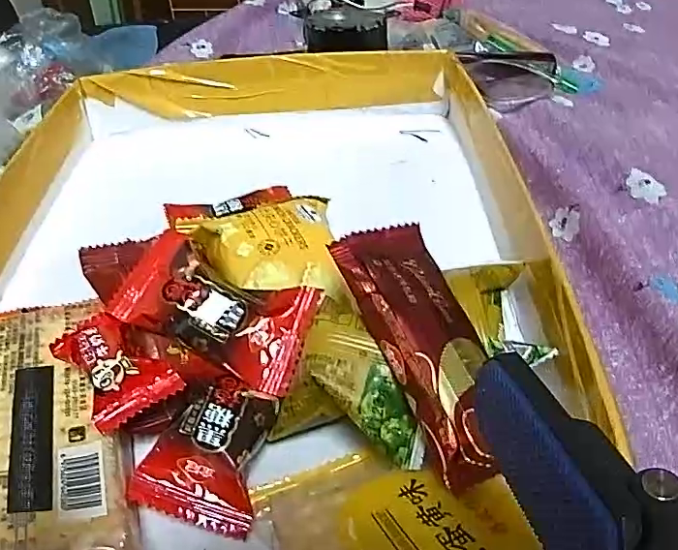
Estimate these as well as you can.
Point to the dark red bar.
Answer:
(x=408, y=338)
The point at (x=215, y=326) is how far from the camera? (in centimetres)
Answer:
Estimated at 18.3cm.
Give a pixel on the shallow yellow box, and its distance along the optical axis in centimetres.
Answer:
(x=498, y=157), 25.2cm
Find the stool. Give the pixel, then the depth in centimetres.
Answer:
I can't tell, because I don't see any stool.
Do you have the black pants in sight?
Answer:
No
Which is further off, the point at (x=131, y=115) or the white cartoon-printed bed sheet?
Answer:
The camera can't see the white cartoon-printed bed sheet from here.
